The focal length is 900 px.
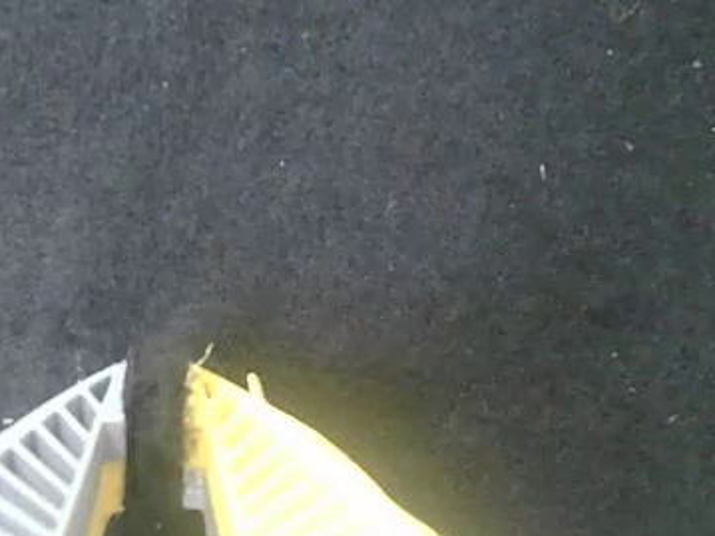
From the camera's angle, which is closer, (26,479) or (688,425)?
(26,479)

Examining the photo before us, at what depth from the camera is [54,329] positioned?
0.426 feet

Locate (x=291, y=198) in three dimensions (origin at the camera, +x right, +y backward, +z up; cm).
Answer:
(-1.0, -13.6, 1.1)

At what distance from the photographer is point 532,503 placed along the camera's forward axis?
138 millimetres

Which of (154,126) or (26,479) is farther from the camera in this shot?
(154,126)

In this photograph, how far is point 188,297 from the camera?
0.133 meters

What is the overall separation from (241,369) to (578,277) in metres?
0.052

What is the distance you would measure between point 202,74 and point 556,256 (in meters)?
0.060

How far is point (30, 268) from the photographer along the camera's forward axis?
130 millimetres

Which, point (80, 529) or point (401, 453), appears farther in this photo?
point (401, 453)

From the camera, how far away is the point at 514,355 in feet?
0.457

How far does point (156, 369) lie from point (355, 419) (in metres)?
0.030

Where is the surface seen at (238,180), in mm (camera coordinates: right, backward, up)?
(-18, -135, 13)

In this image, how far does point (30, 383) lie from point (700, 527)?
10.1 centimetres

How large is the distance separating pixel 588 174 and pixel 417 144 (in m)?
0.026

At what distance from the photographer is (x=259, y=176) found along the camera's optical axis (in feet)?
0.445

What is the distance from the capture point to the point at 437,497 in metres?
0.137

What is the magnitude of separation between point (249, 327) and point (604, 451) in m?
0.055

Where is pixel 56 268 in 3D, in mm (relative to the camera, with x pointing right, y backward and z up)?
(-45, -130, 0)

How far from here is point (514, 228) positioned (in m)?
0.141

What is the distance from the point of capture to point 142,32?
134 mm
